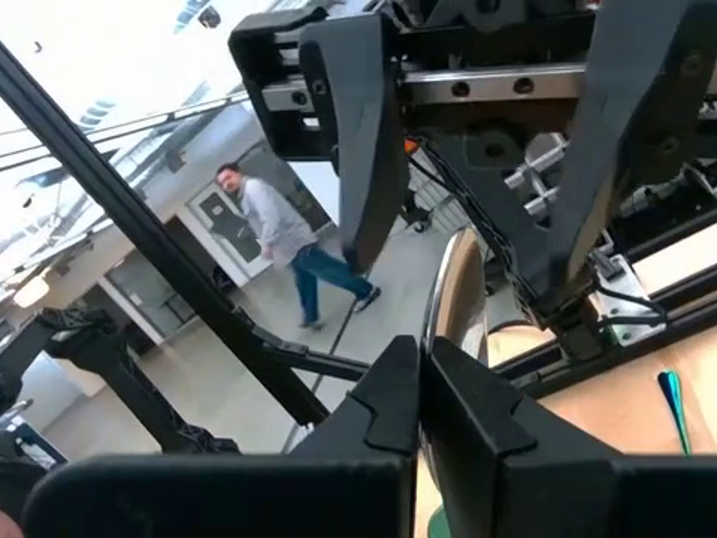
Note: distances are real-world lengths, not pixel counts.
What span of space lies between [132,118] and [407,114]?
199.34 inches

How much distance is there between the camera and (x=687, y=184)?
1.913m

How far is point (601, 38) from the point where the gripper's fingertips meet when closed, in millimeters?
96

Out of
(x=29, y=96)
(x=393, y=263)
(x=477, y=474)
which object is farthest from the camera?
(x=393, y=263)

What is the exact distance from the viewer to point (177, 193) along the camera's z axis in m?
5.257

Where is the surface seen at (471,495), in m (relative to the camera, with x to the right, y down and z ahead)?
(0.017, 0.033, 0.070)

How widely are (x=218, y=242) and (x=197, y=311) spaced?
197.61 inches

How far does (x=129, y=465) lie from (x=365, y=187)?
0.106 m

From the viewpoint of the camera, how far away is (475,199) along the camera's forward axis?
1.695 ft

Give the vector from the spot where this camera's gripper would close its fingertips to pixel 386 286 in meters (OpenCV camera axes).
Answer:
(0.223, 0.128, 3.988)

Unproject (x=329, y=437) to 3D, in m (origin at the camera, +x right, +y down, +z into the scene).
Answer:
(-0.004, 0.022, 0.062)

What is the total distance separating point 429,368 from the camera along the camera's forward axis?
9.0cm

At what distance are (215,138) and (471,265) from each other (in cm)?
553.8

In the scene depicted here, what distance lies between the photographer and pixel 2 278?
14.413ft

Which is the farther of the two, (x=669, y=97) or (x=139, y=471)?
(x=669, y=97)

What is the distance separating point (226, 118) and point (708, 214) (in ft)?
15.126

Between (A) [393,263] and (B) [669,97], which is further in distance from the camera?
(A) [393,263]

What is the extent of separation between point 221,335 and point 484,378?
58.8 cm

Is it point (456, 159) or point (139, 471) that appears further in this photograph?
point (456, 159)

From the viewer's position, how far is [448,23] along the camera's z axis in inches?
6.18

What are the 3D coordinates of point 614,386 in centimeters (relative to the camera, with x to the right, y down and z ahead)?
(28.0, 12.8, 51.8)

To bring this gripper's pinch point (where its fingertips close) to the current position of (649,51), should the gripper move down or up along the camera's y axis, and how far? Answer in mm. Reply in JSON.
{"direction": "up", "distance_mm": 74}

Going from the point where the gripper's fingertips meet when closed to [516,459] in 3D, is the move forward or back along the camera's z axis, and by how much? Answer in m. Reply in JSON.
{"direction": "back", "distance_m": 0.052}

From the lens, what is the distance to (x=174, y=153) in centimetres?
518.7

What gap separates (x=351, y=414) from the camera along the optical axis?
68mm

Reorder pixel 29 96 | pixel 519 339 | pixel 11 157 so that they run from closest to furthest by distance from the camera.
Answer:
1. pixel 29 96
2. pixel 519 339
3. pixel 11 157

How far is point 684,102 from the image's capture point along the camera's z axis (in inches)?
5.02
